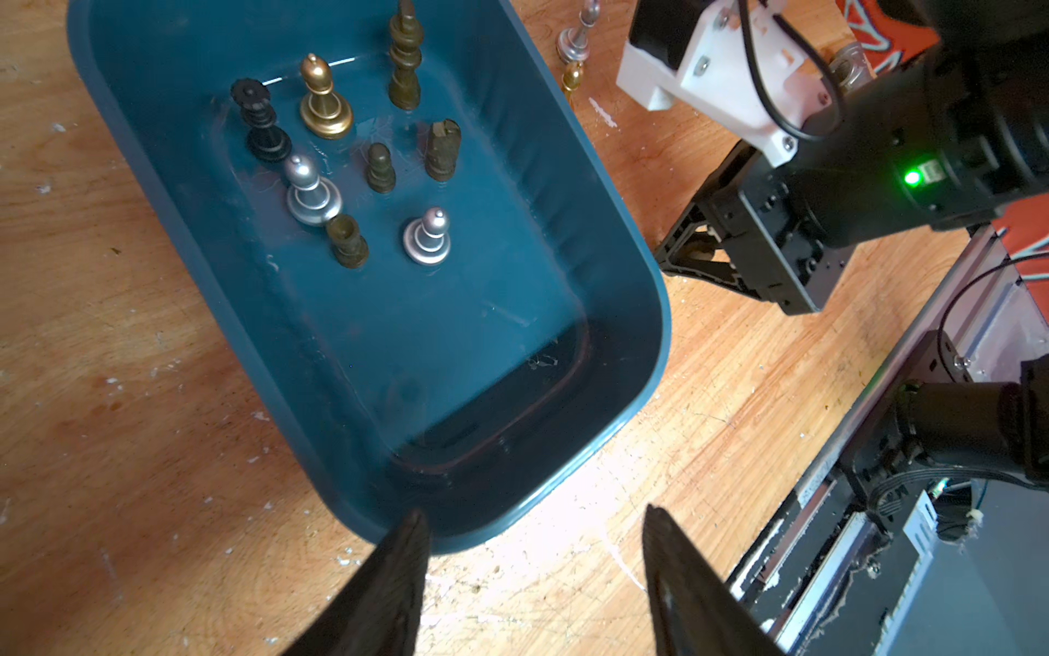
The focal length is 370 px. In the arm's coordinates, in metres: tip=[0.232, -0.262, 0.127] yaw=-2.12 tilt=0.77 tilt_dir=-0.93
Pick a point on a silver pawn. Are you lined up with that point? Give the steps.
Silver pawn: pixel (314, 199)
Going straight down, the gripper lands at: (464, 468)
Offset right in the picture ≈ -0.079 m
Offset up in the picture ≈ 0.122 m
Picture right, in the arm's axes = (cos(yaw), sin(yaw)) = (cos(-2.12), sin(-2.12)) = (-0.522, -0.853)
Picture up, in the arm's axes = (-sin(yaw), cos(yaw)) = (0.853, -0.522)
Move = offset right · picture right + offset up · picture up = -0.079 · (-0.522, -0.853) + 0.122 · (0.853, -0.522) = (0.145, 0.004) m
Goal = tip + move = (0.232, -0.262) + (0.145, 0.004) = (0.377, -0.258) m
Length of the move = √(0.145² + 0.004²) = 0.145 m
Lined up (within 0.02 m)? 0.145 ≥ 0.02, so no
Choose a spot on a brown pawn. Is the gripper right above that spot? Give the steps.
Brown pawn: pixel (344, 230)
Going straight down, the gripper lands at: (464, 468)
Offset right in the picture ≈ -0.063 m
Offset up in the picture ≈ 0.103 m
Picture right, in the arm's axes = (cos(yaw), sin(yaw)) = (cos(-2.12), sin(-2.12)) = (-0.522, -0.853)
Picture up, in the arm's axes = (-sin(yaw), cos(yaw)) = (0.853, -0.522)
Move = offset right · picture right + offset up · picture up = -0.063 · (-0.522, -0.853) + 0.103 · (0.853, -0.522) = (0.121, 0.000) m
Goal = tip + move = (0.232, -0.262) + (0.121, 0.000) = (0.353, -0.262) m
Length of the move = √(0.121² + 0.000²) = 0.121 m
Lined up (within 0.02 m)? 0.121 ≥ 0.02, so no
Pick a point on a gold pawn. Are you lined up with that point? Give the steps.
Gold pawn: pixel (325, 112)
Going straight down, the gripper lands at: (464, 468)
Offset right in the picture ≈ -0.080 m
Offset up in the picture ≈ 0.168 m
Picture right, in the arm's axes = (cos(yaw), sin(yaw)) = (cos(-2.12), sin(-2.12)) = (-0.522, -0.853)
Picture up, in the arm's axes = (-sin(yaw), cos(yaw)) = (0.853, -0.522)
Move = offset right · picture right + offset up · picture up = -0.080 · (-0.522, -0.853) + 0.168 · (0.853, -0.522) = (0.185, -0.019) m
Goal = tip + move = (0.232, -0.262) + (0.185, -0.019) = (0.417, -0.281) m
Length of the move = √(0.185² + (-0.019)²) = 0.186 m
Lined up (within 0.02 m)? 0.186 ≥ 0.02, so no
